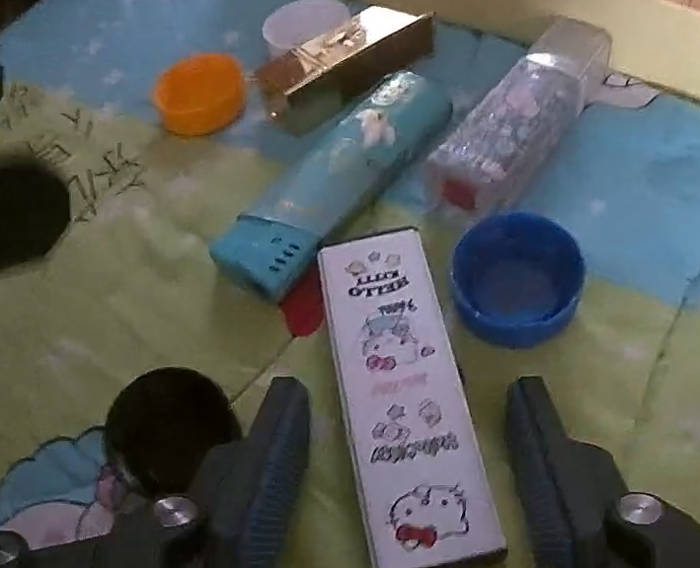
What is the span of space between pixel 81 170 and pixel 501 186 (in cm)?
13.2

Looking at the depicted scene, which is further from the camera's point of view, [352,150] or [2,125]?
[2,125]

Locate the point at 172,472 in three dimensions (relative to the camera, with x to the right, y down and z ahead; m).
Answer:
(-0.038, 0.040, 0.122)

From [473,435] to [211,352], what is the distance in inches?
2.58

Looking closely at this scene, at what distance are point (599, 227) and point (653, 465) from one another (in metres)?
0.064

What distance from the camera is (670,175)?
15.3 centimetres

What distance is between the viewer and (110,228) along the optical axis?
0.169 metres

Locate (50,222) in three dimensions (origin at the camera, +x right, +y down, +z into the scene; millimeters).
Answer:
(-47, -9, 86)

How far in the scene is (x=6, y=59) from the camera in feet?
0.760

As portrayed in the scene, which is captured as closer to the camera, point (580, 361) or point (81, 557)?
point (81, 557)

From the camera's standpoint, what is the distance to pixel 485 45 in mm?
194

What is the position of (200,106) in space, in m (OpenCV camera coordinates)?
(-0.048, -0.055, 0.183)

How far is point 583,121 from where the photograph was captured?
16.7 centimetres

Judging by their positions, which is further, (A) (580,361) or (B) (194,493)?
(A) (580,361)

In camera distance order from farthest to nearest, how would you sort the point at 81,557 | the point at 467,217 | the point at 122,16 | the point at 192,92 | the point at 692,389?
the point at 122,16 → the point at 192,92 → the point at 467,217 → the point at 692,389 → the point at 81,557

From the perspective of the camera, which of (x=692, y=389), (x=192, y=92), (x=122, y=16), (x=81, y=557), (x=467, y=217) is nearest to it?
(x=81, y=557)

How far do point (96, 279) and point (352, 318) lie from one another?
0.077 m

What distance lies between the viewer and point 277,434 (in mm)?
104

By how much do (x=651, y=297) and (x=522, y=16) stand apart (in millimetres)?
107

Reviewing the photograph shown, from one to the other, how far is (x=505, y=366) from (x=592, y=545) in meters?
0.062

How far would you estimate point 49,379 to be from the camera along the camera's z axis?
0.144 m

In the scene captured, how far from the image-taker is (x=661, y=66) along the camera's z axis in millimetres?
166

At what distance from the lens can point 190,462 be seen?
123 millimetres
